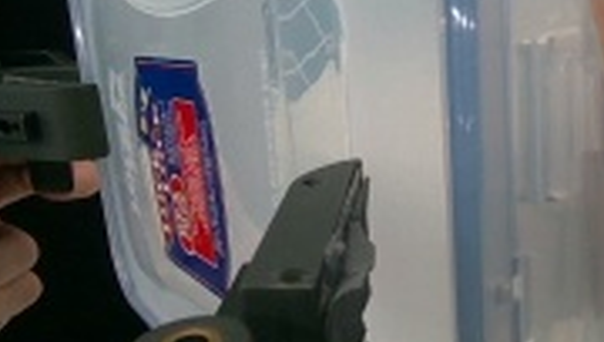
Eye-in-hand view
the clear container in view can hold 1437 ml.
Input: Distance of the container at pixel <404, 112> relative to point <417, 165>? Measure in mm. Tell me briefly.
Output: It's about 7 mm.
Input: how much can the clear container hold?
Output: it can hold 1437 ml.
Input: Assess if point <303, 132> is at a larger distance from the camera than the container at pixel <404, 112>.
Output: Yes
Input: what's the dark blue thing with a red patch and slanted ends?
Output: a label or sticker
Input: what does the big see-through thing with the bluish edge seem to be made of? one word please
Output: plastic
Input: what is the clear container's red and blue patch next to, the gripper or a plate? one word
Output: gripper
